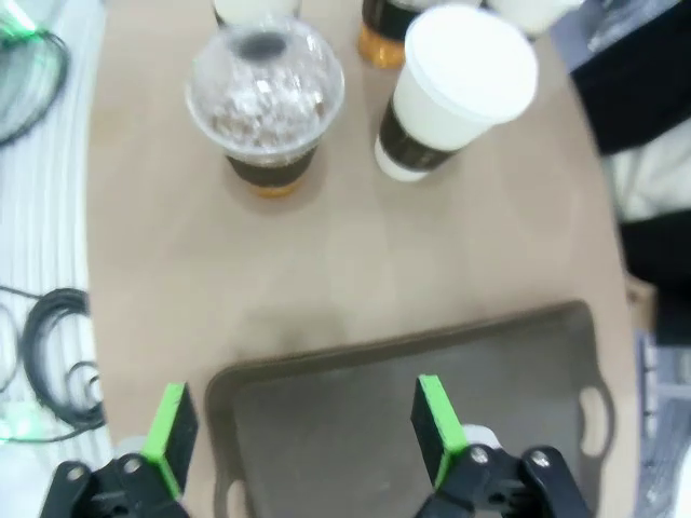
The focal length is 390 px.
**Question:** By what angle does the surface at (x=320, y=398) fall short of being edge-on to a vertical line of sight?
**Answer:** Approximately 90°.

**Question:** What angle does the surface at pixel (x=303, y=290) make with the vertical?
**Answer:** Approximately 90°.

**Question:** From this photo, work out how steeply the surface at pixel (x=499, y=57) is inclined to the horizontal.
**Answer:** Approximately 6°.

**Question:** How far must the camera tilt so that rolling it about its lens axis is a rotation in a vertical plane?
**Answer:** Approximately 78°.

